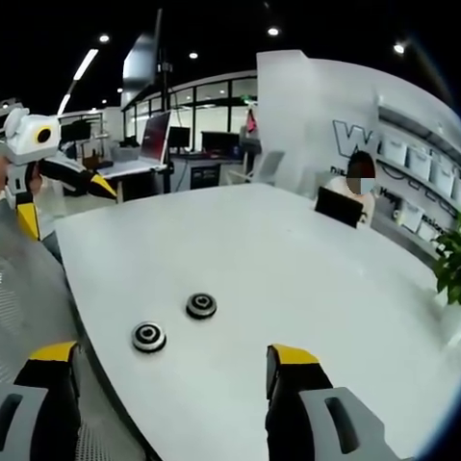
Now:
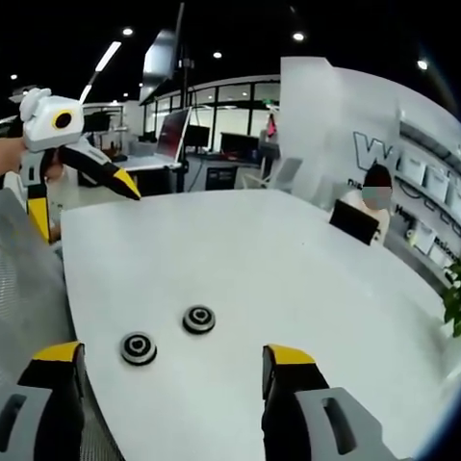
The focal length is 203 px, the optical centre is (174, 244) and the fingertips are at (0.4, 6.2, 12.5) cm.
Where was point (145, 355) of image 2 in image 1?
[156, 342]
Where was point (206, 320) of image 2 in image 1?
[208, 305]
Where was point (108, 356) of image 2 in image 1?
[121, 346]
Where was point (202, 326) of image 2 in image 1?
[205, 311]
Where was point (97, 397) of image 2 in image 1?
[114, 387]
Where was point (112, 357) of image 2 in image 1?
[124, 346]
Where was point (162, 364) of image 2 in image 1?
[171, 350]
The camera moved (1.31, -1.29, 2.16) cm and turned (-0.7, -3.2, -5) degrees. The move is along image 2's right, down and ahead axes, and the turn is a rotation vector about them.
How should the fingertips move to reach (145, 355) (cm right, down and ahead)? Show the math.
Match in image 1: (156, 342)
Lens distortion: too large to triangulate
Estimated depth: about 20.4 cm
Right of the camera: about -3.2 cm
Down from the camera: about 12.6 cm
From the fingertips = (right, down, depth) - fingertips = (-3.2, 12.6, 20.4) - (0.4, 6.2, 12.5) = (-3.6, 6.4, 7.9) cm
If I closed now, would that point be between the fingertips? no
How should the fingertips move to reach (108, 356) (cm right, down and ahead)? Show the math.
Match in image 1: (121, 346)
Lens distortion: too large to triangulate
Estimated depth: about 21.2 cm
Right of the camera: about -8.1 cm
Down from the camera: about 13.7 cm
From the fingertips = (right, down, depth) - fingertips = (-8.1, 13.7, 21.2) - (0.4, 6.2, 12.5) = (-8.5, 7.5, 8.7) cm
If I closed now, would that point be between the fingertips? no
